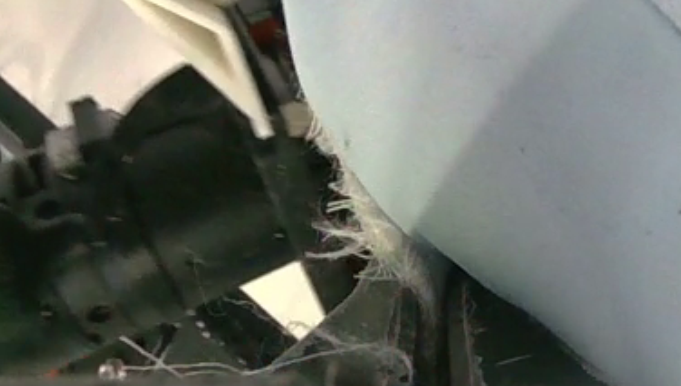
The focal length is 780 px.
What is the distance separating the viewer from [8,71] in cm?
47.7

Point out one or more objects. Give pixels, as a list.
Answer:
- pillowcase [569, 84]

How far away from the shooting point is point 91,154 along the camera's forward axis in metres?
0.204

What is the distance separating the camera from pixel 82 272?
0.647 ft

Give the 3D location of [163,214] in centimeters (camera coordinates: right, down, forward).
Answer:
(-4.4, 0.6, 20.1)

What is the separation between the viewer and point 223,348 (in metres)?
0.407

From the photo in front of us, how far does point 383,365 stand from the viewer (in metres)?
0.085

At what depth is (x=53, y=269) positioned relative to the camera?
0.195 m

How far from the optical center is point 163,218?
201 millimetres

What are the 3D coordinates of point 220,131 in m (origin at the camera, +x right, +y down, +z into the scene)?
(-0.031, -0.016, 0.207)

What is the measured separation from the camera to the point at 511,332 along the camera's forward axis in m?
0.093
